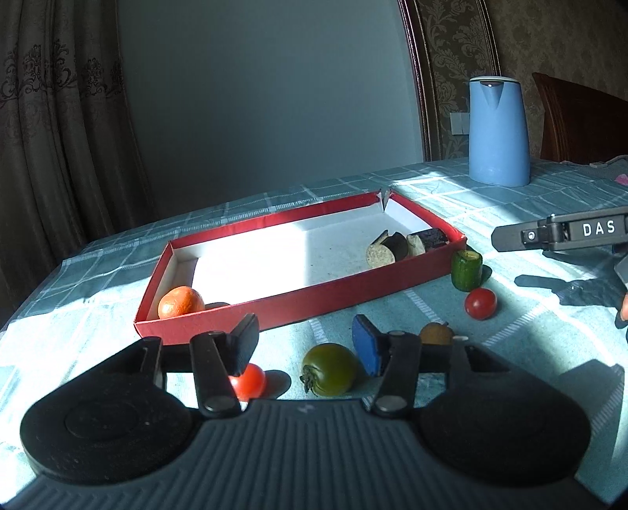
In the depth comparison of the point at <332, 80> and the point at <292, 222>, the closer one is the point at <292, 222>.
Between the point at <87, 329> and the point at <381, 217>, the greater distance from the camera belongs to the point at <381, 217>.
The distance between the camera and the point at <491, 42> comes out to 787 mm.
